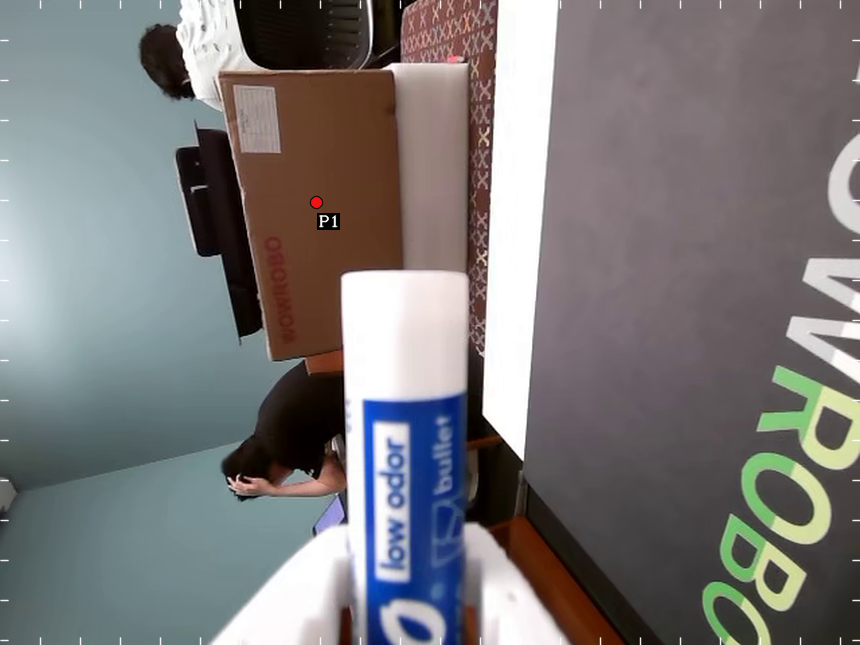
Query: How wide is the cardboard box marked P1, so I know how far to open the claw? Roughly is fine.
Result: 20 cm
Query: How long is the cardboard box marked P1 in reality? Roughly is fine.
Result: 37 cm
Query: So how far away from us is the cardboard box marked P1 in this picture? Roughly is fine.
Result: 61 cm
